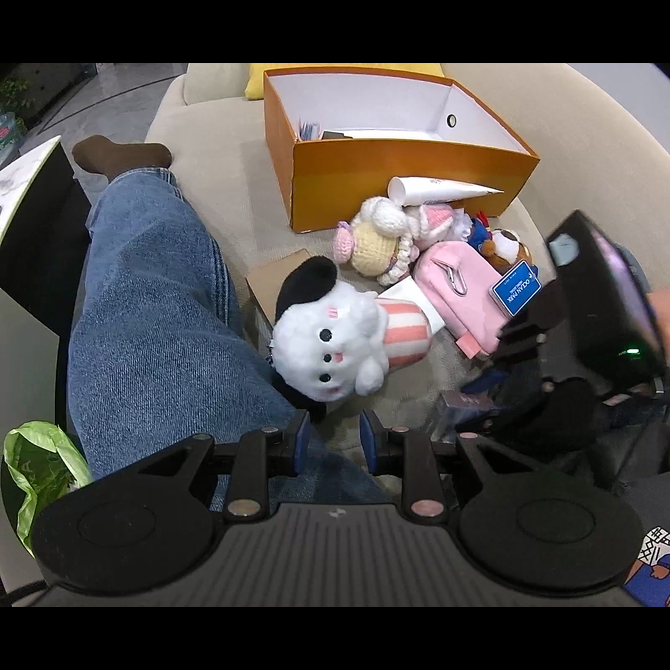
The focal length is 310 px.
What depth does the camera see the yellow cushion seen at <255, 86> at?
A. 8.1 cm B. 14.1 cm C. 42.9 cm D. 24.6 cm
C

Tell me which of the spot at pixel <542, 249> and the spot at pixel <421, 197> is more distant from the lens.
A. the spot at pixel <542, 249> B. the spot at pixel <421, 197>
A

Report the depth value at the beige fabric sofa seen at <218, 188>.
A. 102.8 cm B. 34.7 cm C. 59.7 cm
B

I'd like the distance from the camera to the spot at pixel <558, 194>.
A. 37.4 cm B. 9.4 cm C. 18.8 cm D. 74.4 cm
A

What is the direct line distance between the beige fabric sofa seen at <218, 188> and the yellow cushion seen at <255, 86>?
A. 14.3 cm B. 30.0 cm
B

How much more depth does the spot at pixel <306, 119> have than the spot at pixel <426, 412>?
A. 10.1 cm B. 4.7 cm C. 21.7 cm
A

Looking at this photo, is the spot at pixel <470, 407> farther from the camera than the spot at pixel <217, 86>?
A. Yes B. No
B

